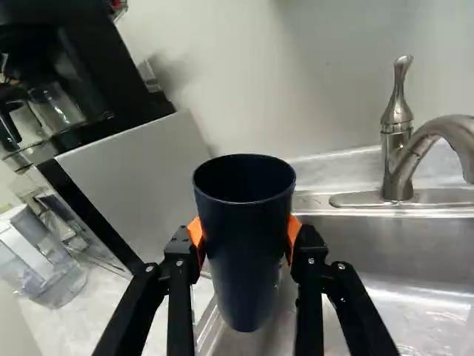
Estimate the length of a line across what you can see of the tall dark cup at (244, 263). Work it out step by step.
Actual size ≈ 15.8 cm
Endpoints: (244, 154), (244, 331)
Apparent size = 331 − 154 = 177 px
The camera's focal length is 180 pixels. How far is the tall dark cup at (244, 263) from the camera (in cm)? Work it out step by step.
Depth = focal length × actual size ÷ apparent size = 180 × 15.8 ÷ 177 = 16.1 cm
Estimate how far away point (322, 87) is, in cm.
41.7
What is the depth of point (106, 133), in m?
0.365
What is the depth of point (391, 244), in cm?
37.6
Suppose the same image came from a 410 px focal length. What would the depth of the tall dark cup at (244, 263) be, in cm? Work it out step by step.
Depth = focal length × actual size ÷ apparent size = 410 × 15.8 ÷ 177 = 36.6 cm
